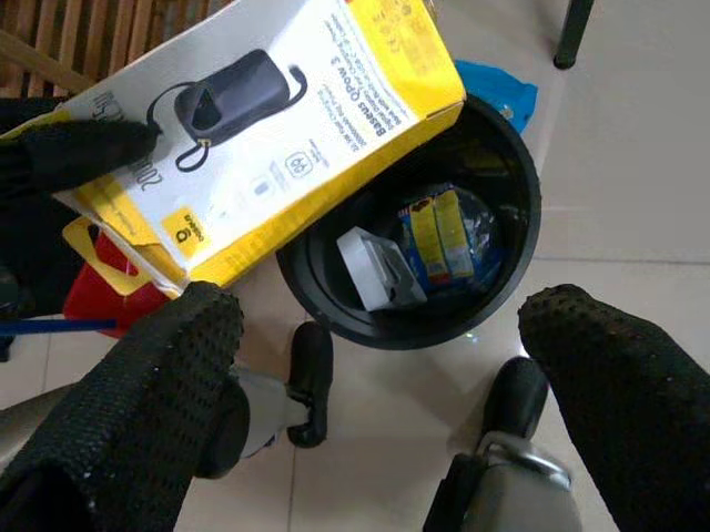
Query: 20cm: is the bin at (521, 259) farther than that from the camera?
a: No
b: Yes
Result: b
Query: Please report the distance between the lens and the surface at (120, 198).
a: 24cm
b: 16cm
Result: a
Query: Distance of the surface at (42, 400) from the lens?
a: 7cm
b: 3cm
c: 28cm
d: 14cm
Result: c
Query: The surface at (425, 247) is how far from the bin at (521, 259)?
a: 6cm
b: 11cm
c: 20cm
Result: c
Query: Give me the depth of the surface at (662, 303).
a: 57cm
b: 27cm
c: 40cm
d: 19cm
Result: a
Query: the surface at (373, 241) further than 90cm from cam
a: No
b: Yes
Result: a
Query: distance from camera to the surface at (638, 486)?
a: 4cm
b: 10cm
c: 7cm
d: 3cm
Result: c
Query: What's the depth of the surface at (174, 466) in this frame?
a: 14cm
b: 7cm
Result: b
